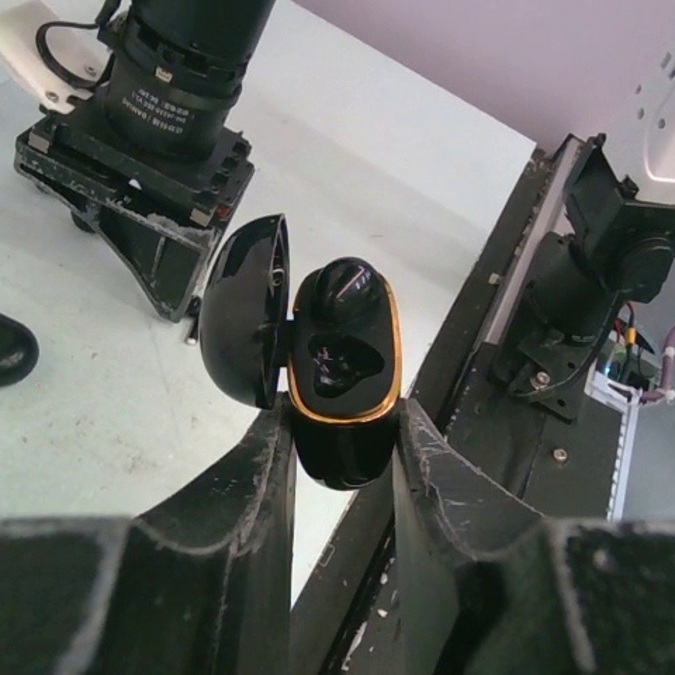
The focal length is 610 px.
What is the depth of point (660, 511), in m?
0.409
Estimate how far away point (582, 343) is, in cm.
46.3
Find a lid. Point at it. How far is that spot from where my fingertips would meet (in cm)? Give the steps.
Where the fingertips would meet: pixel (351, 411), depth ≈ 14.9 cm
Lid: pixel (246, 296), depth ≈ 11.2 cm
Forward = object depth - fingertip depth = 11.2 - 14.9 = -3.7 cm
Right of the fingertips ≈ -1.9 cm
Down from the fingertips ≈ -2.6 cm
Total distance = √(forward² + right² + down²) = √((-3.7)² + (-1.9)² + (-2.6)²) = 4.9 cm
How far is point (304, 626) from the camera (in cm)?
29.6
